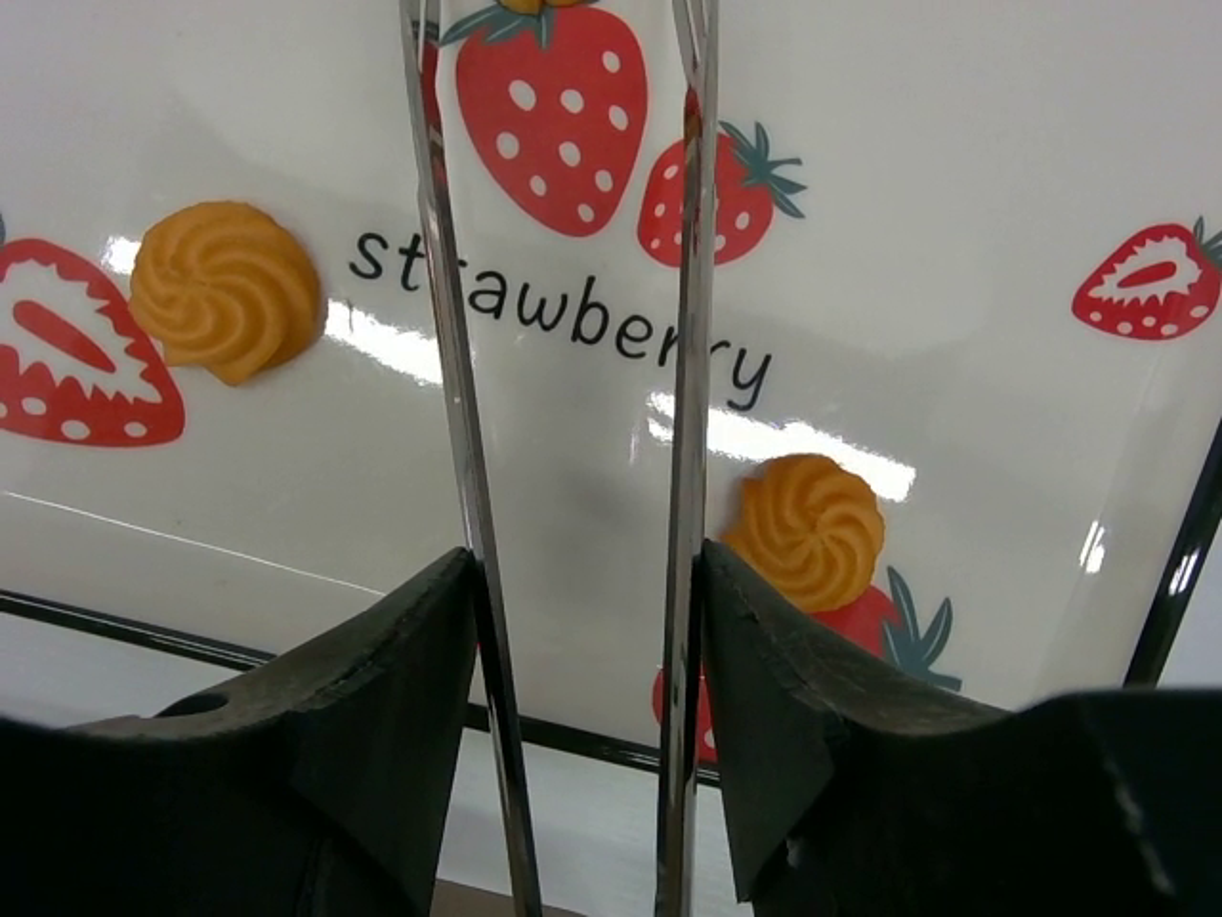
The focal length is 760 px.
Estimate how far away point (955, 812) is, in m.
0.044
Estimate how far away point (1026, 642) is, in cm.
20.8
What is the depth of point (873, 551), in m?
0.192
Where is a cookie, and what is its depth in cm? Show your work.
Position in the image: (226, 291)
Edge pixels: (183, 211), (262, 370)
Apparent size = sqrt((262 - 183)**2 + (370 - 211)**2) = 178 px
True size ~ 3.9 cm
Depth = focal length * true size / apparent size = 760 * 3.9 / 178 = 16.7 cm
